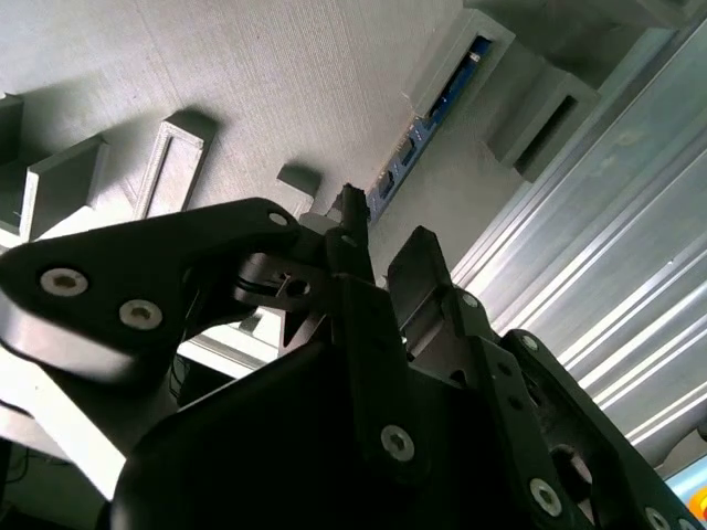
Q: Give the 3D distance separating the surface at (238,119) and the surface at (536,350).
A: Roughly 5.4 inches.
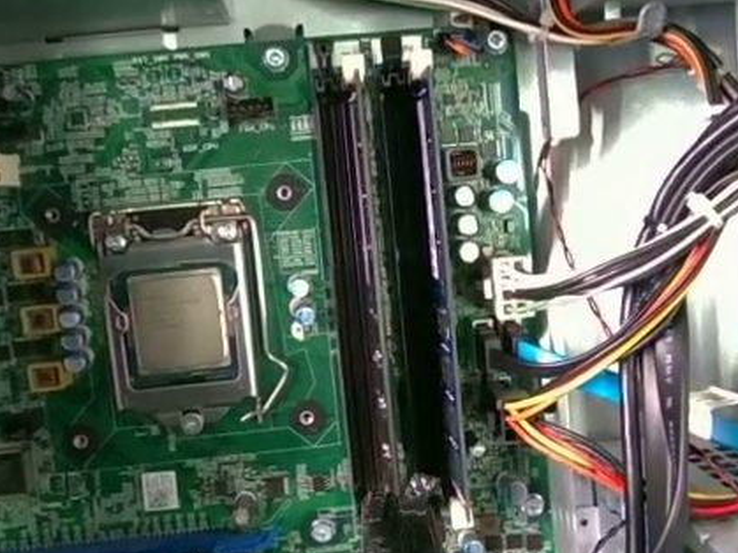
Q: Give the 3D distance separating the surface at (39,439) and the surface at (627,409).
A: Roughly 7.2 inches.
